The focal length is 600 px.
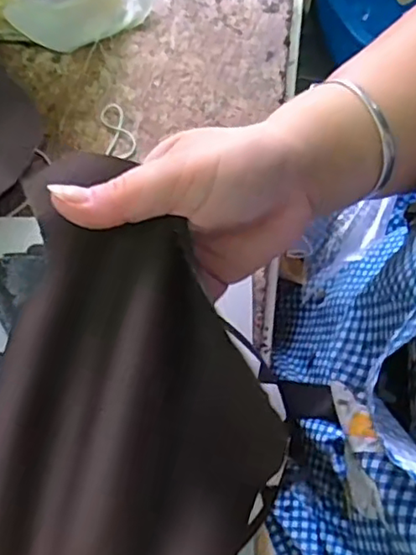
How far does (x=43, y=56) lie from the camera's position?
46.2 cm

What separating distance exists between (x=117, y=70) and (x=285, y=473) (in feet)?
1.065

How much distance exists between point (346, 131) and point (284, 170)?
45 mm

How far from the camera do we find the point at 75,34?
45.2cm

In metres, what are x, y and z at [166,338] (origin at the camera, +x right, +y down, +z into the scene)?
(-0.016, 0.023, 0.242)

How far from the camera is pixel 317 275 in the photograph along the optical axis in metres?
0.498

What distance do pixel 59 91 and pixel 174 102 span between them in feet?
0.285

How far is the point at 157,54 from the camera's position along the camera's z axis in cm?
45.9

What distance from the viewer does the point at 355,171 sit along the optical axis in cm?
28.3

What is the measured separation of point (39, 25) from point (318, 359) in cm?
32.2

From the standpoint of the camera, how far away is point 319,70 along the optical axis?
107.3cm

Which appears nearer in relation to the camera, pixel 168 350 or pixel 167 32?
pixel 168 350

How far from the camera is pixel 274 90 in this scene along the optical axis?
44.3 cm

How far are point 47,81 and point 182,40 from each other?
0.108m

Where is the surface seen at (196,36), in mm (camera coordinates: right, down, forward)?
(-9, -190, 462)

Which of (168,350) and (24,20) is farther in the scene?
(24,20)

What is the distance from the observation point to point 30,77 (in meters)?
0.458

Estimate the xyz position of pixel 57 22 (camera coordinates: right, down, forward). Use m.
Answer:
(-0.111, -0.189, 0.441)

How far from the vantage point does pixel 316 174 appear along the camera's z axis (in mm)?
269

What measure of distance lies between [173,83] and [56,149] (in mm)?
100
